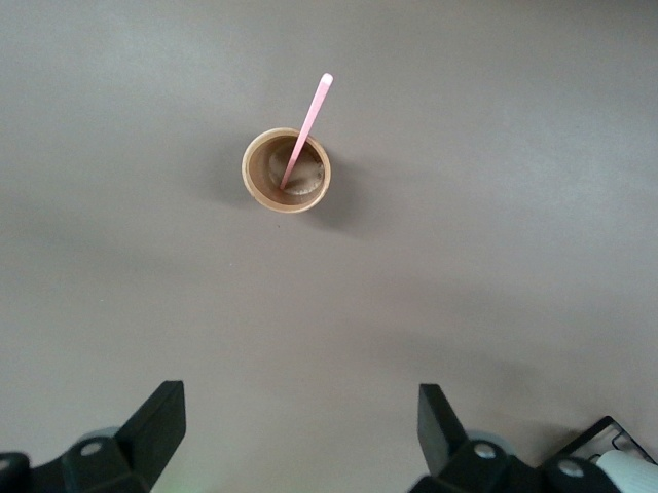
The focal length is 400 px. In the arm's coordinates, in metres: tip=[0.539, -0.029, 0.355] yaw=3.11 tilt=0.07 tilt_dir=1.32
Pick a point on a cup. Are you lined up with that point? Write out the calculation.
Cup: at (270, 169)
Where the gripper would land: (324, 242)
Gap right in the picture ≈ -0.064 m
Gap up in the picture ≈ 0.093 m
Picture right, in the arm's axes = (cos(yaw), sin(yaw)) = (cos(3.11), sin(3.11)) = (-1.000, 0.032)
Picture up, in the arm's axes = (-sin(yaw), cos(yaw)) = (-0.032, -1.000)
Move = gap right × picture right + gap up × picture up = -0.064 × (-1.000, 0.032) + 0.093 × (-0.032, -1.000) = (0.061, -0.095) m
New position = tip + move = (0.539, -0.029) + (0.061, -0.095) = (0.600, -0.124) m
Length of the move = √(0.061² + (-0.095)²) = 0.113 m
Lined up (within 0.02 m)? 0.113 ≥ 0.02, so no
